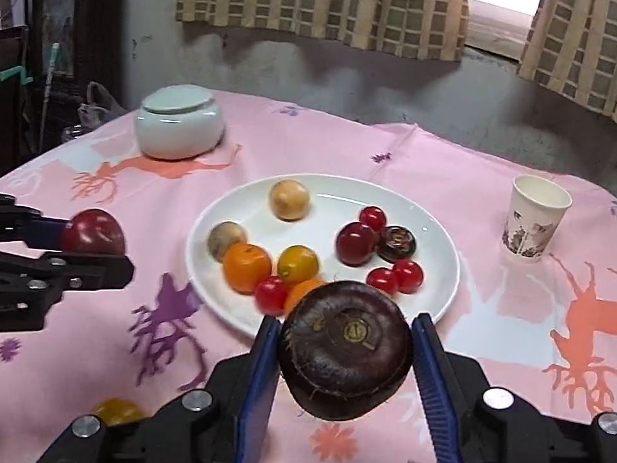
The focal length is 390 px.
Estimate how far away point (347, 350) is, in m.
0.105
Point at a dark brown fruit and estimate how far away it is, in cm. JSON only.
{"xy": [345, 343], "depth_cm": 10.6}
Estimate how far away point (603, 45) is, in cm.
66.0
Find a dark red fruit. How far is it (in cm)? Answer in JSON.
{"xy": [93, 231], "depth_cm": 17.2}
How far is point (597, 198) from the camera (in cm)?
54.8
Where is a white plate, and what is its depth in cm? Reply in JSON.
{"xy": [338, 199], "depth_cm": 45.6}
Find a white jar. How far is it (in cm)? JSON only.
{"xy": [179, 124], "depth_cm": 49.3}
